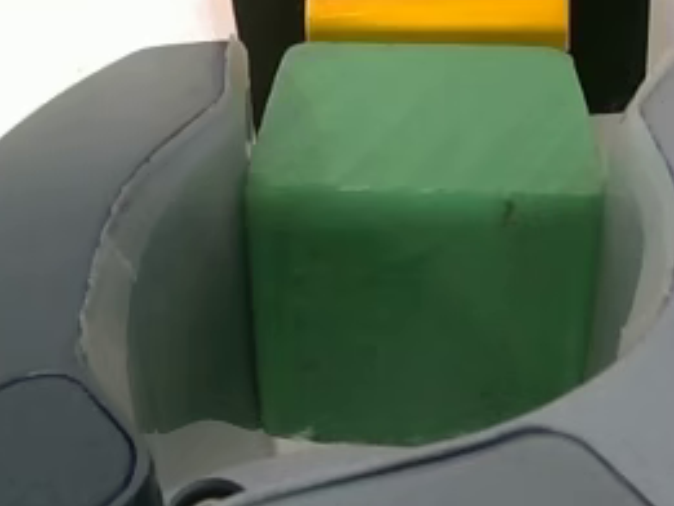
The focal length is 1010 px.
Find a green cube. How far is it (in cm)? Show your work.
Position in the image: (422, 176)
Edge pixels: (249, 243), (597, 243)
Size in pixels = 597 − 249 = 348 px
Actual size ≈ 3.7 cm
Depth = focal length × actual size ÷ size in pixels = 1010 × 3.7 ÷ 348 = 10.7 cm
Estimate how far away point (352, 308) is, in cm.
11.4
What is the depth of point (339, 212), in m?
0.11
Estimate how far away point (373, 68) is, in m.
0.13
